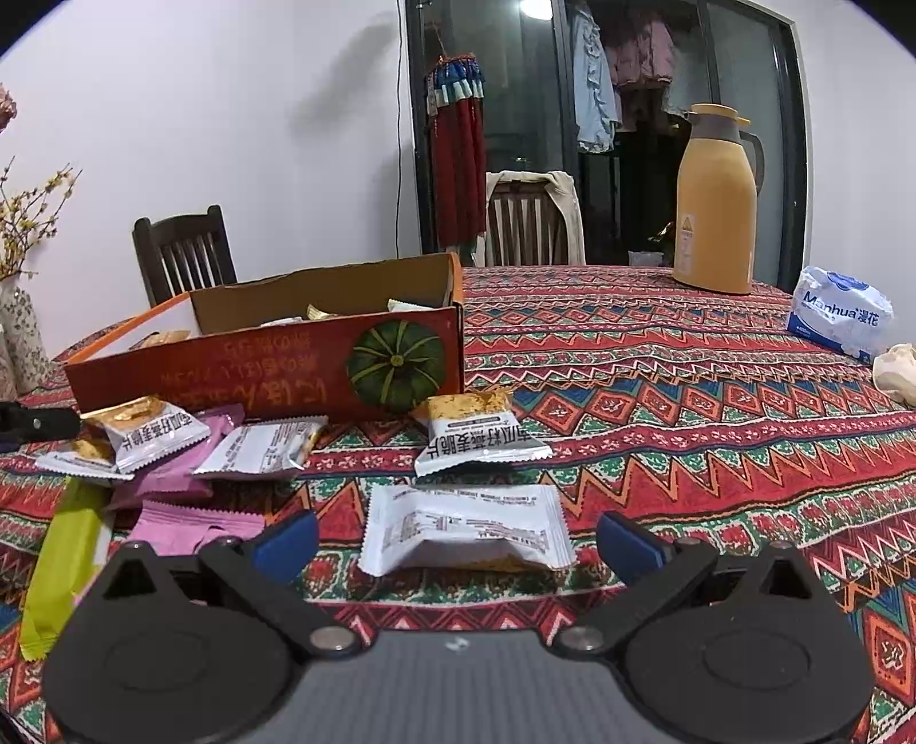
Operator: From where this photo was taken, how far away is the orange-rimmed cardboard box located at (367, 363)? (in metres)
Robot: 0.239 metres.
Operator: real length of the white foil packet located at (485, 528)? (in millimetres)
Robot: 79 millimetres.
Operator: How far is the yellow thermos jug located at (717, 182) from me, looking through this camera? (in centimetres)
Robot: 47.2 centimetres.
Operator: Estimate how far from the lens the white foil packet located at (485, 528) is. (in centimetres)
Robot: 15.2 centimetres.
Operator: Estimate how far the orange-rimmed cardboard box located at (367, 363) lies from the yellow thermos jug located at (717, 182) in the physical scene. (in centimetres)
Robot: 58.0 centimetres.
